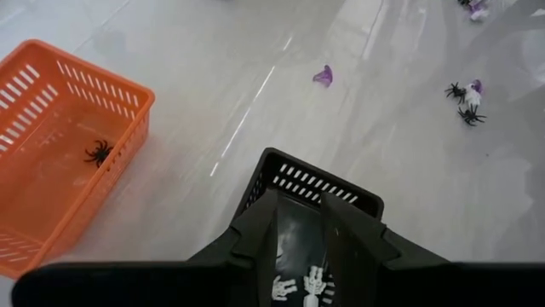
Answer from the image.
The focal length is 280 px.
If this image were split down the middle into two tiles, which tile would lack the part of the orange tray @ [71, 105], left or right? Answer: right
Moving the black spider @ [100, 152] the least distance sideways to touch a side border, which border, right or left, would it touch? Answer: left
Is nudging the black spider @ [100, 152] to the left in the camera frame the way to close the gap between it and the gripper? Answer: no
